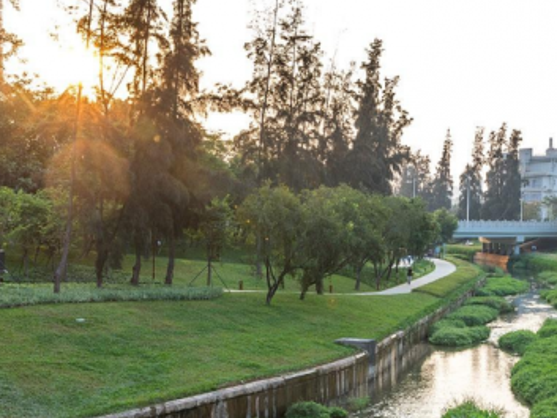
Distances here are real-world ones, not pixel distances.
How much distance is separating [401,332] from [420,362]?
7.65 ft

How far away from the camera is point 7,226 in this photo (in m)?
35.1

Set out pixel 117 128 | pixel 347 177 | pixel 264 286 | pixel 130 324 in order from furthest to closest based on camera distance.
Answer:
pixel 347 177 → pixel 264 286 → pixel 117 128 → pixel 130 324

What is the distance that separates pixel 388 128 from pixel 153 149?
35834 millimetres

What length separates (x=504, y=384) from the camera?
25.0 meters

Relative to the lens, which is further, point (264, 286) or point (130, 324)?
point (264, 286)

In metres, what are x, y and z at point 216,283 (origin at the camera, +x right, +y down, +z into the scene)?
(-3.32, 4.03, 40.19)

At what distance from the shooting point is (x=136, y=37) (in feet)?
102

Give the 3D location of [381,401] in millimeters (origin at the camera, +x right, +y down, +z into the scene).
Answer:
(3256, 6121, 23061)

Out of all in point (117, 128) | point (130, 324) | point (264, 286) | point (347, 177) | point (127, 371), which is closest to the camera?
point (127, 371)

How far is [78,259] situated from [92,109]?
16.4 m

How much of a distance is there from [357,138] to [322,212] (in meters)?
23.8

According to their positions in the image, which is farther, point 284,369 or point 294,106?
point 294,106

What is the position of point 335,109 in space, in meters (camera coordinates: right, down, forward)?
(4.22, -7.34, 54.65)

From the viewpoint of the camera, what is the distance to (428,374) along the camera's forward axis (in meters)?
27.6

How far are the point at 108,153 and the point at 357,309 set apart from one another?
1380 centimetres

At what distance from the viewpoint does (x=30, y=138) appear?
48068 mm

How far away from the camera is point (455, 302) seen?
156 feet

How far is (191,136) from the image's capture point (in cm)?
3296

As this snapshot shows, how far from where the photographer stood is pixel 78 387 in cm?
1725

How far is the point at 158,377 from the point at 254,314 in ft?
33.7

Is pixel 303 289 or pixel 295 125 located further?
pixel 295 125

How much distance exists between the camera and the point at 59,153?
43.2 m
